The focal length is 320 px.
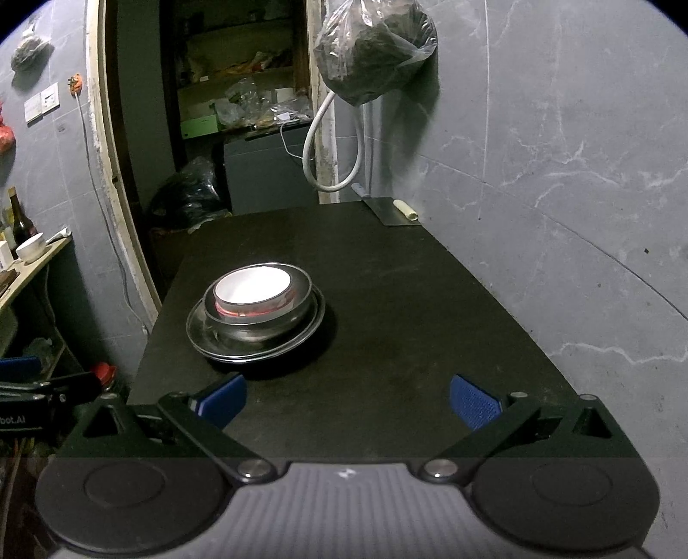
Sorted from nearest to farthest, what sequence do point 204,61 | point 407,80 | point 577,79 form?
point 577,79
point 407,80
point 204,61

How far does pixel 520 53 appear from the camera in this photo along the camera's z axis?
0.250m

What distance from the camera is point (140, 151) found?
4.821 feet

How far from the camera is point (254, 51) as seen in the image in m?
1.544

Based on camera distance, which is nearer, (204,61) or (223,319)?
(223,319)

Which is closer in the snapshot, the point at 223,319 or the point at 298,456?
the point at 298,456

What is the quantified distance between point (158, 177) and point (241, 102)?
73.2 centimetres

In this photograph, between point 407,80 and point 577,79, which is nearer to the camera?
point 577,79

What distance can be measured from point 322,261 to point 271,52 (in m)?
1.927

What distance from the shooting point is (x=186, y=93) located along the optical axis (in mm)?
1590

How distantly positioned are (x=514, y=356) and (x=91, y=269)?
4.248ft

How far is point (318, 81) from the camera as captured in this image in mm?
807

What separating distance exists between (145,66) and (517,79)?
2137 mm

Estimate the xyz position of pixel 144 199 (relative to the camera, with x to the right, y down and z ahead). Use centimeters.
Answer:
(-125.6, -61.8, 160.3)

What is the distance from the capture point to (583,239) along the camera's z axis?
0.254 metres

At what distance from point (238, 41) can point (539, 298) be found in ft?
7.331

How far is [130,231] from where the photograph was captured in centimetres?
91.3

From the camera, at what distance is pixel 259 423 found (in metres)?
0.276

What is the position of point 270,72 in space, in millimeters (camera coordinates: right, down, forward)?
(-517, -1504, 1667)

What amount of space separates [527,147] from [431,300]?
0.239 m

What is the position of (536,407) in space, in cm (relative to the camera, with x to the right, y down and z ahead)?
(5.3, 3.0, 7.5)

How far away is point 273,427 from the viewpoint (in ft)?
0.896

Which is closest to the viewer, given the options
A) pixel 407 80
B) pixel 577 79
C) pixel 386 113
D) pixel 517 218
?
pixel 577 79
